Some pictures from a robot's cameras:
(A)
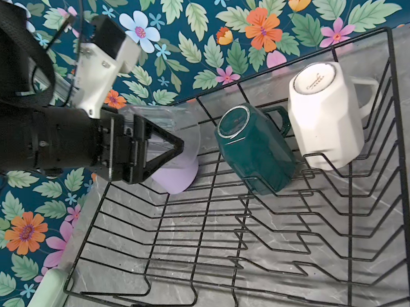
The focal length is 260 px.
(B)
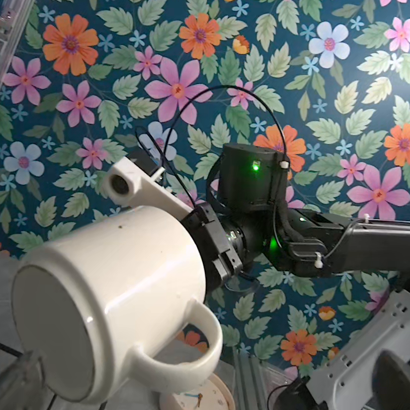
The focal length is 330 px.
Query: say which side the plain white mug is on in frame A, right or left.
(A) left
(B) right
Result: B
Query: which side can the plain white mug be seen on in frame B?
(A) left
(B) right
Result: A
